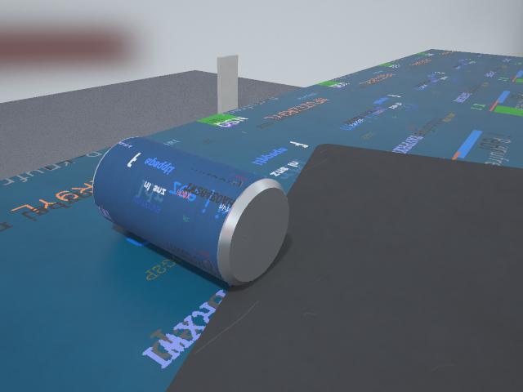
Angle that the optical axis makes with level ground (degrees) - 26 degrees
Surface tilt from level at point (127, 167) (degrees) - 42 degrees
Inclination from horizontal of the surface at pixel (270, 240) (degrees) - 90 degrees
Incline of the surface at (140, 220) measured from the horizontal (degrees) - 89 degrees
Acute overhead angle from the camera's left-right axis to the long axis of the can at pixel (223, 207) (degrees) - 37 degrees
